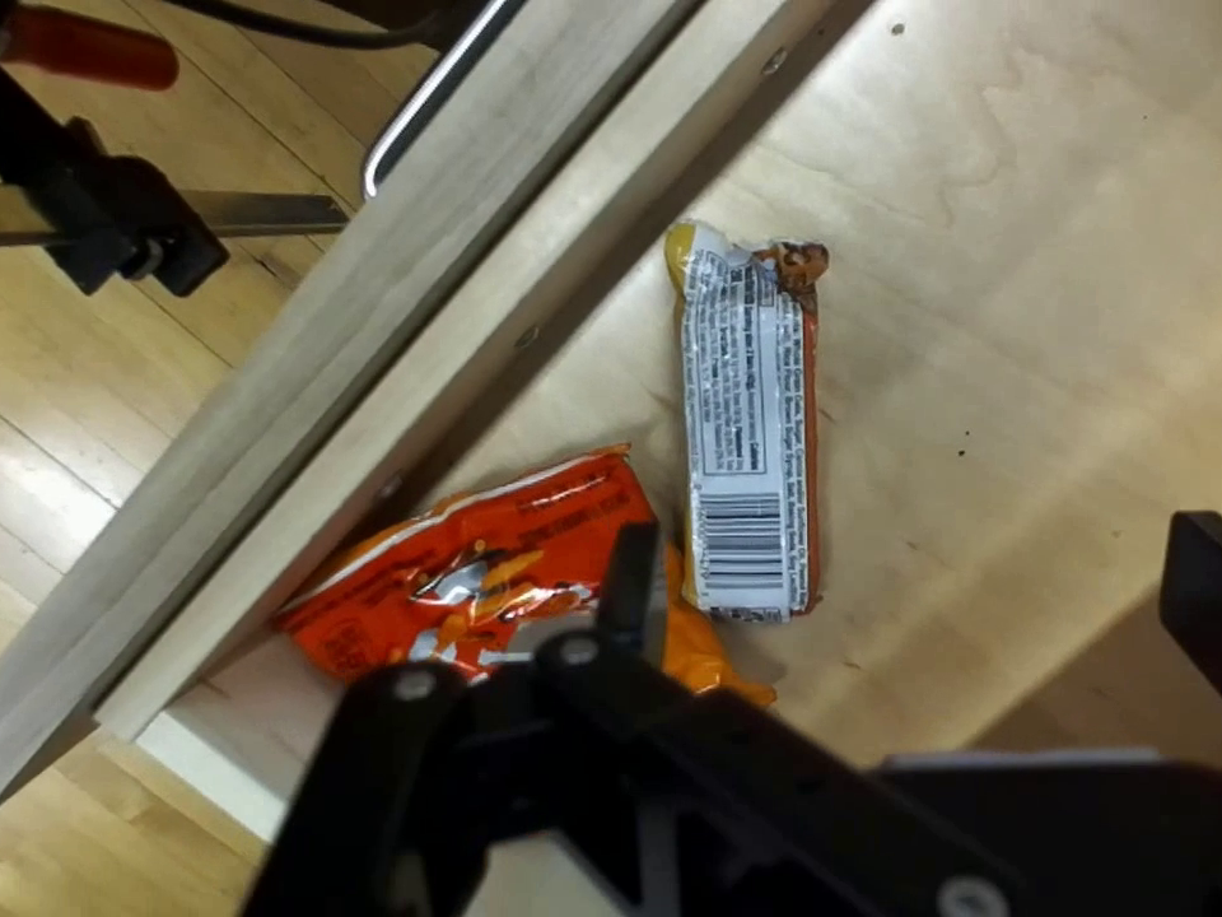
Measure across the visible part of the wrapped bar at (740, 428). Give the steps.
Physical size: about 11.4 cm
Edge pixels: (734, 619), (747, 249)
Apparent size = sqrt((747 - 734)^2 + (619 - 249)^2) = 370 px
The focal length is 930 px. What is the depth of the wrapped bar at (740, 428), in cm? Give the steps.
Depth = focal length * physical size / apparent size = 930 * 11.4 / 370 = 28.7 cm
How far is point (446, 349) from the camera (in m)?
0.21
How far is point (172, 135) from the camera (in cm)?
98.7
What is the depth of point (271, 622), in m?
0.28
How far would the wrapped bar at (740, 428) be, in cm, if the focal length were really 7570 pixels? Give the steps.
Depth = focal length * physical size / apparent size = 7570 * 11.4 / 370 = 233.2 cm
